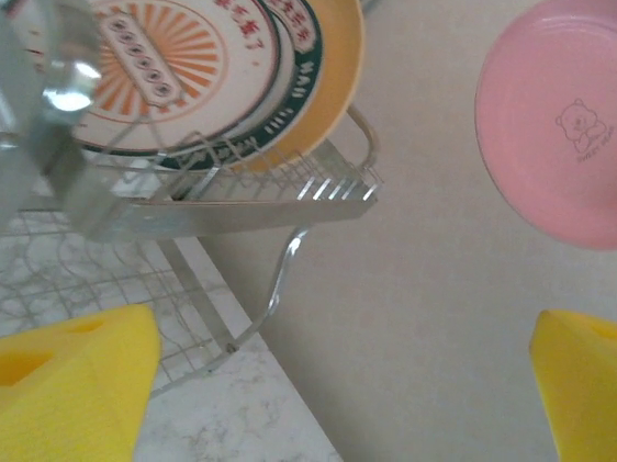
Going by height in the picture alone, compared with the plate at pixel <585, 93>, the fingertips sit lower.
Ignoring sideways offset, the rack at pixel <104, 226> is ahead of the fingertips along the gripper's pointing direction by 100 mm.
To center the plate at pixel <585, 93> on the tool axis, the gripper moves 195 mm to the right and 26 mm down.
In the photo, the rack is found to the left of the gripper.
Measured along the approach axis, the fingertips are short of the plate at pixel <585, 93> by 281 mm.
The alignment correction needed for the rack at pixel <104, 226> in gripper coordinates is 115 mm to the left and 40 mm down.
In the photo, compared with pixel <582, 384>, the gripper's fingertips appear higher.
